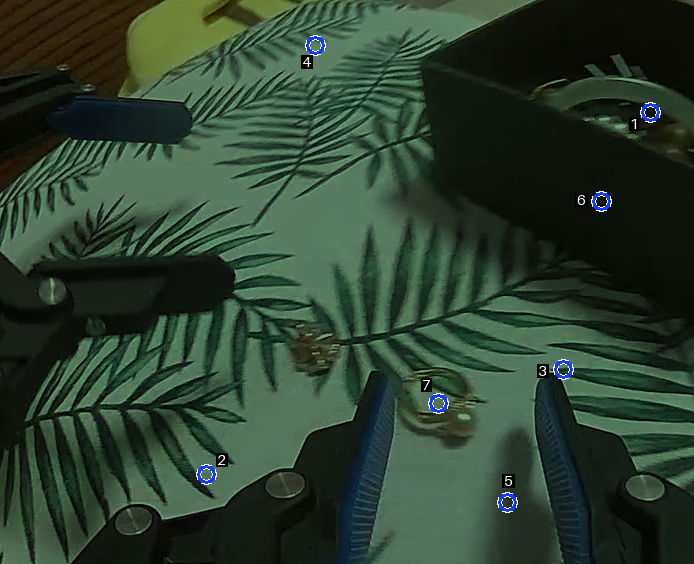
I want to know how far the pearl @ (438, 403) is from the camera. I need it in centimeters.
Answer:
14.4
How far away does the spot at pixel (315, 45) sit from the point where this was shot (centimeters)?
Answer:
32.8
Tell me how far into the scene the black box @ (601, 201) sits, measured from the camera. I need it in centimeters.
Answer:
13.6
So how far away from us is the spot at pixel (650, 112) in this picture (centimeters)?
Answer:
16.8
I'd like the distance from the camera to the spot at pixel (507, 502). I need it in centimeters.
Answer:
12.0
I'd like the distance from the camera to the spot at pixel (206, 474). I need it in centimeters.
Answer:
14.6
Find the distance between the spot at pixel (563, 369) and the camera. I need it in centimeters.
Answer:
13.9
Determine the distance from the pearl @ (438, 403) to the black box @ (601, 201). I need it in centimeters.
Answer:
7.7
